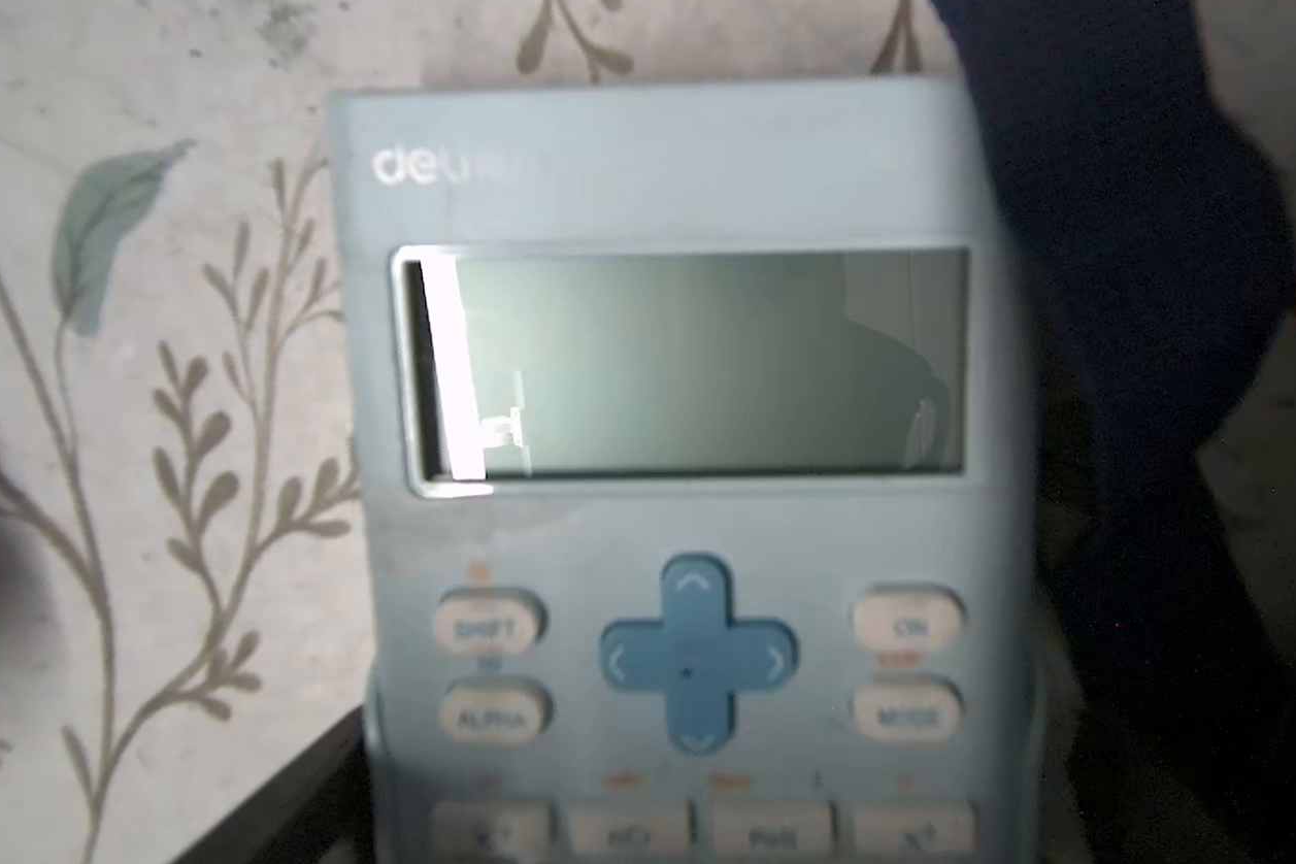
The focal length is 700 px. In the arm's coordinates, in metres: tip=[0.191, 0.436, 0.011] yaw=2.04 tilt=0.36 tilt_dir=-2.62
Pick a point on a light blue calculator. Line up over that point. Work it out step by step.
Light blue calculator: pixel (683, 300)
Going straight down, the gripper lands at: (739, 742)
Error right in the image ~ -0.006 m
Error up in the image ~ 0.057 m
Image right, in the arm's axes = (cos(yaw), sin(yaw)) = (cos(2.04), sin(2.04)) = (-0.452, 0.892)
Image up, in the arm's axes = (-sin(yaw), cos(yaw)) = (-0.892, -0.452)
Move = error right * image right + error up * image up = -0.006 * (-0.452, 0.892) + 0.057 * (-0.892, -0.452) = (-0.048, -0.031) m
Goal = tip + move = (0.191, 0.436) + (-0.048, -0.031) = (0.143, 0.405) m
Length of the move = sqrt((-0.048)**2 + (-0.031)**2) = 0.057 m
Lined up before the move (within 0.02 m)? 0.057 >= 0.02, so no
